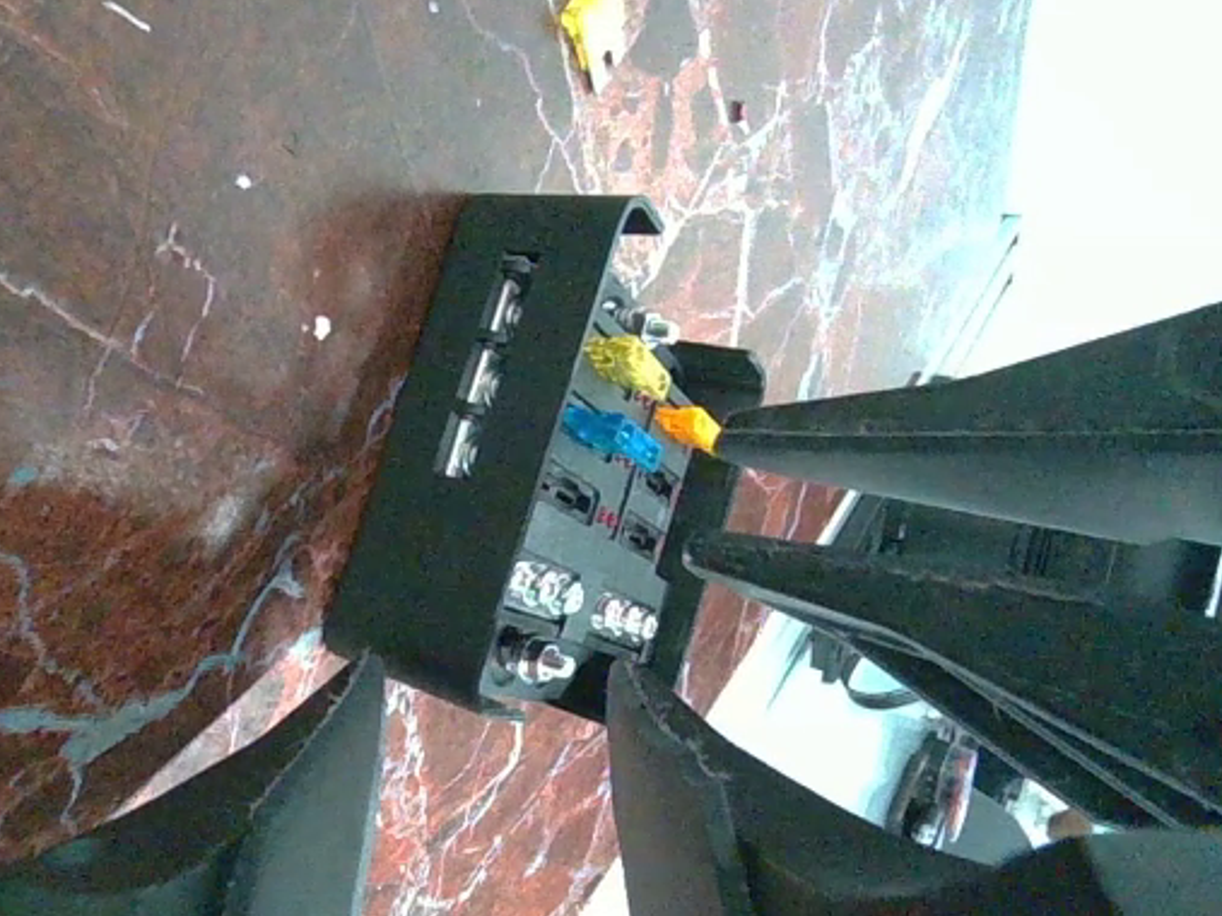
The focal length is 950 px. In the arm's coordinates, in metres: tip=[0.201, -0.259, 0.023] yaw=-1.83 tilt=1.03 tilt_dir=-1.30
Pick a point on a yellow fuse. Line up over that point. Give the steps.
Yellow fuse: at (627, 362)
Spot straight below the gripper: (459, 670)
Offset right in the picture: about 0.043 m
Offset up in the picture: about 0.041 m
Picture right, in the arm's axes = (cos(yaw), sin(yaw)) = (cos(-1.83), sin(-1.83)) = (-0.256, -0.967)
Picture up, in the arm's axes = (-sin(yaw), cos(yaw)) = (0.967, -0.256)
Move = offset right * picture right + offset up * picture up = 0.043 * (-0.256, -0.967) + 0.041 * (0.967, -0.256) = (0.029, -0.052) m
Goal = tip + move = (0.201, -0.259) + (0.029, -0.052) = (0.230, -0.311) m
Distance to move = sqrt(0.029^2 + (-0.052)^2) = 0.060 m
Lined up before moving (within 0.02 m)? 0.060 >= 0.02, so no
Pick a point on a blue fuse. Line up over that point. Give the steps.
Blue fuse: at (611, 435)
Spot straight below the gripper: (459, 670)
Offset right in the picture: about 0.040 m
Offset up in the picture: about 0.029 m
Picture right, in the arm's axes = (cos(yaw), sin(yaw)) = (cos(-1.83), sin(-1.83)) = (-0.256, -0.967)
Picture up, in the arm's axes = (-sin(yaw), cos(yaw)) = (0.967, -0.256)
Move = offset right * picture right + offset up * picture up = 0.040 * (-0.256, -0.967) + 0.029 * (0.967, -0.256) = (0.018, -0.046) m
Goal = tip + move = (0.201, -0.259) + (0.018, -0.046) = (0.219, -0.305) m
Distance to move = sqrt(0.018^2 + (-0.046)^2) = 0.049 m
Lined up before moving (within 0.02 m)? 0.049 >= 0.02, so no
